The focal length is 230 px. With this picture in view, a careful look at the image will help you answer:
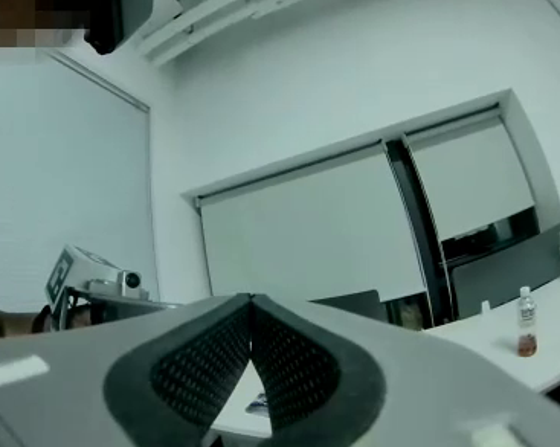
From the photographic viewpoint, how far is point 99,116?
73.6 cm

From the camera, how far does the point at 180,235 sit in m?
1.102

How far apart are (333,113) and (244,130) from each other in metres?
0.441

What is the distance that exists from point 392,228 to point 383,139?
1.332ft

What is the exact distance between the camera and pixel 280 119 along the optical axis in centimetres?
102.9

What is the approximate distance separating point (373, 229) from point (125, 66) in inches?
58.40

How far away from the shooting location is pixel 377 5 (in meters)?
0.922

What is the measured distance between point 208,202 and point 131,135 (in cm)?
53.9

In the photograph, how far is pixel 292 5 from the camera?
106.5 centimetres

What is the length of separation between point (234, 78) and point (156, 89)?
470 millimetres

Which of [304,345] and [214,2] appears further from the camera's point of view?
[214,2]

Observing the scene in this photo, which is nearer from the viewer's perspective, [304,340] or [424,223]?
[304,340]

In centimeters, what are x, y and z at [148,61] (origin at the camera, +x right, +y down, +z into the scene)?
(-78.0, -95.2, 103.0)

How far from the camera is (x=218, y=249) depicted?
1211mm

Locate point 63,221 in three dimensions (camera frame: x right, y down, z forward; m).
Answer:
(-0.707, 0.022, 0.576)

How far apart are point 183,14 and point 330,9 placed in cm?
87.2

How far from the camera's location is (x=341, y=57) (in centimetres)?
96.0

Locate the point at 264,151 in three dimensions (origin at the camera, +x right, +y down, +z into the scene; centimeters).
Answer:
(-6.9, -33.5, 103.9)

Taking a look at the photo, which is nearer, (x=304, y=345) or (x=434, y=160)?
(x=304, y=345)

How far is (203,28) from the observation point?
1.050 m

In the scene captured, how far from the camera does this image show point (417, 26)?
85.5cm
